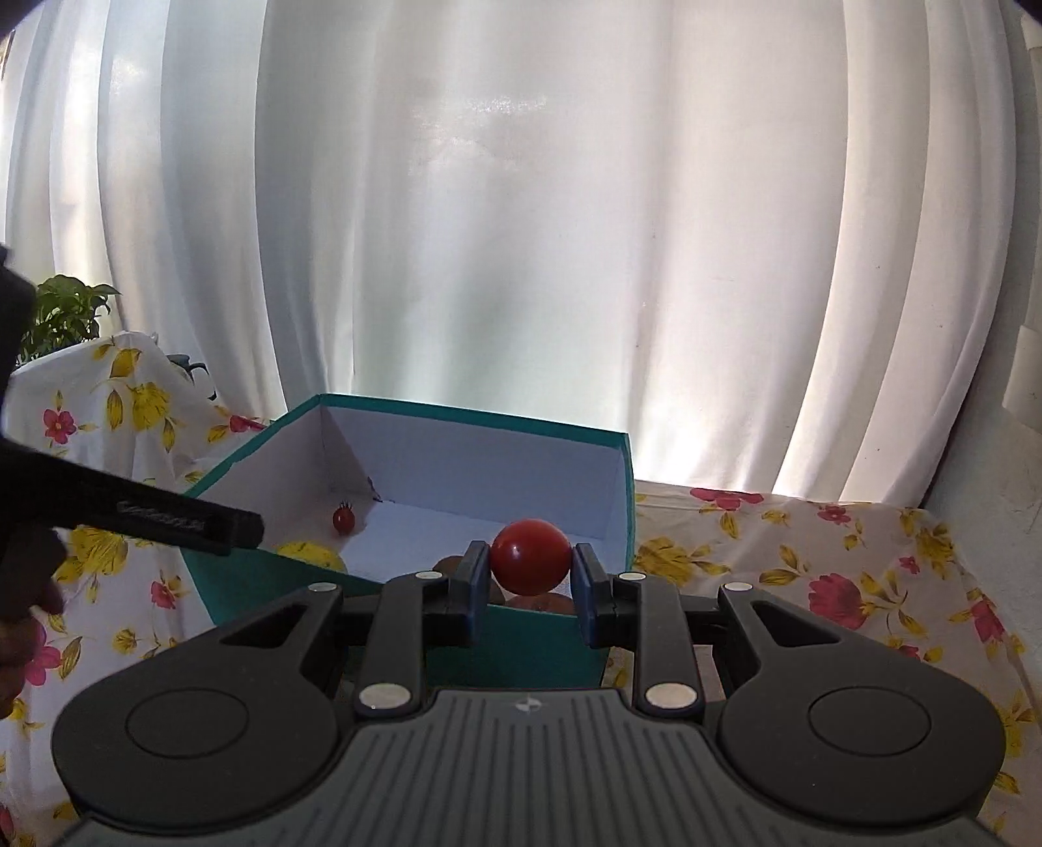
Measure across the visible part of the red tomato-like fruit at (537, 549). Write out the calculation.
True size ≈ 2.3 cm
Opposite edges: (501, 585), (558, 529)
Size in the image = √((558 − 501)² + (585 − 529)²) = 80 px
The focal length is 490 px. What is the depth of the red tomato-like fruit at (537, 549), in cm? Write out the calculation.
Distance = focal length × true size ÷ size in the image = 490 × 2.3 ÷ 80 = 14.1 cm
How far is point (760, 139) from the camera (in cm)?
33.6
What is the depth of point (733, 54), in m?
0.30
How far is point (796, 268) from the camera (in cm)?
38.3
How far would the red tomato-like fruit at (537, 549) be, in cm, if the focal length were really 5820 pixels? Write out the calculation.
Distance = focal length × true size ÷ size in the image = 5820 × 2.3 ÷ 80 = 167.3 cm
